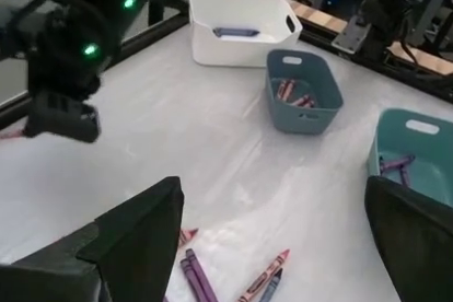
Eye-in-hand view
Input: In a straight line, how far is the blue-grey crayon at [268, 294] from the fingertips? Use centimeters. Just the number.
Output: 29
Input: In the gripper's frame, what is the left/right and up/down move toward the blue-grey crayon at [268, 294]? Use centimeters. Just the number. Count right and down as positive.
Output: (2, 22)
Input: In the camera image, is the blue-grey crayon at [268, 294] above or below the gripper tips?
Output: below
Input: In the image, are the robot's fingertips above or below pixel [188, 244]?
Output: above
